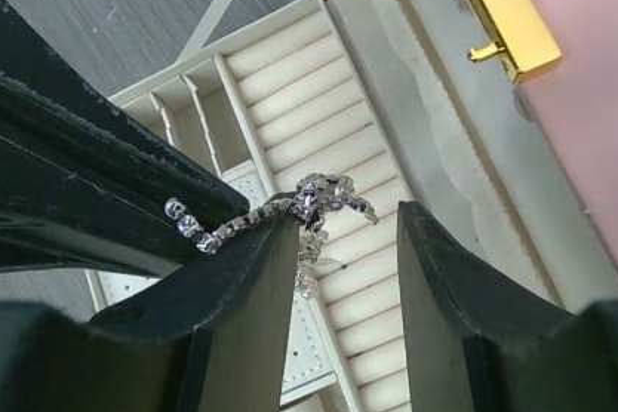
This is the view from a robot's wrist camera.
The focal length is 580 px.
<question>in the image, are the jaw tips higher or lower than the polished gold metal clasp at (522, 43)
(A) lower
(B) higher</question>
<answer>A</answer>
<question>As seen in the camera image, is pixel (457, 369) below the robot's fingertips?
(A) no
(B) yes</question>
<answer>B</answer>
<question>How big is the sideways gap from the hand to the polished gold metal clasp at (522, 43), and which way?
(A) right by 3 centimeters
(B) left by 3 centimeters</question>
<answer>A</answer>
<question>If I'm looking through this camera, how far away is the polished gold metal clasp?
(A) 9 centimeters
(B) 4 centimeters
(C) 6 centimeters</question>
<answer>A</answer>
